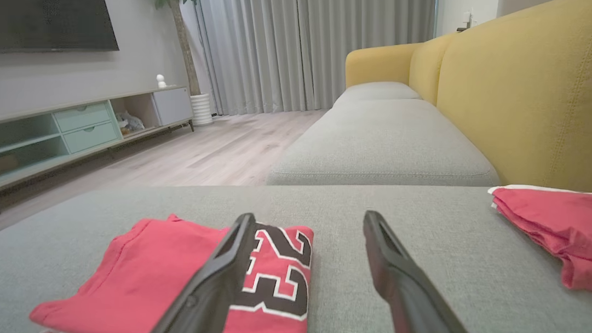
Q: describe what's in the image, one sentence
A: A gripper's two dark fingers reach over a grey sofa seat with a folded red garment bearing black and white print, another red cloth at the right, and a TV, low cabinet, potted plant and grey curtains in the background.
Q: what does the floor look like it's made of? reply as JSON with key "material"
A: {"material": "wood"}
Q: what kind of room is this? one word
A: Lounge
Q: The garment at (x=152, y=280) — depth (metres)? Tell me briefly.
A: In this image, the depth of the garment at (x=152, y=280) is roughly 0.227 metres.
